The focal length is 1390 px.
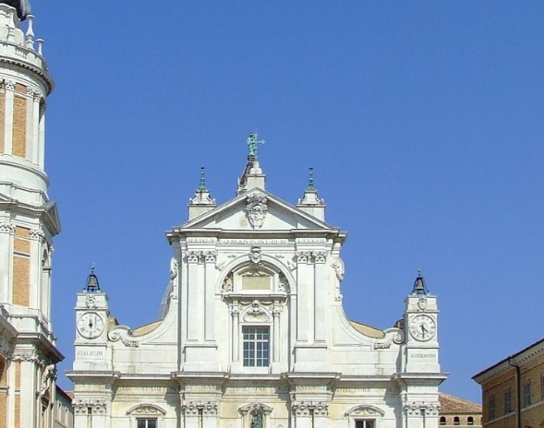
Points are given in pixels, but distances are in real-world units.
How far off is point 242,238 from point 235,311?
385 cm

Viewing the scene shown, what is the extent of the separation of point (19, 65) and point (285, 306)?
61.2 feet

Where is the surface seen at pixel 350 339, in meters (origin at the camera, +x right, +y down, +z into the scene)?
(4.12, 6.62, 73.09)

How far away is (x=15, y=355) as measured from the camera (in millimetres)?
69917

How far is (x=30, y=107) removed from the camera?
72754mm

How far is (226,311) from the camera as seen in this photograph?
73079 mm

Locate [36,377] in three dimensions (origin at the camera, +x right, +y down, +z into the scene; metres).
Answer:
(-12.05, 8.39, 70.79)

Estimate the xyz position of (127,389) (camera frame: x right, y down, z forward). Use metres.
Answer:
(-7.47, 9.12, 71.83)

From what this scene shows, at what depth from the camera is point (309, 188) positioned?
7541cm

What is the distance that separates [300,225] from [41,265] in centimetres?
1373

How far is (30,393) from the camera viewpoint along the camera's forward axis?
69.6 metres

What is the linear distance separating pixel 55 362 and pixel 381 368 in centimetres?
1869

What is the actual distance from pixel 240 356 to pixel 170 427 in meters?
5.19

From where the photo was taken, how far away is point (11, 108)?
7142cm

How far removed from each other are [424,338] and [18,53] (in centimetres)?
2573

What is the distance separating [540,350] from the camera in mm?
75511

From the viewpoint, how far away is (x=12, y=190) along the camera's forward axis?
7079 cm

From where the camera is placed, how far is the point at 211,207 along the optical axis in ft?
245
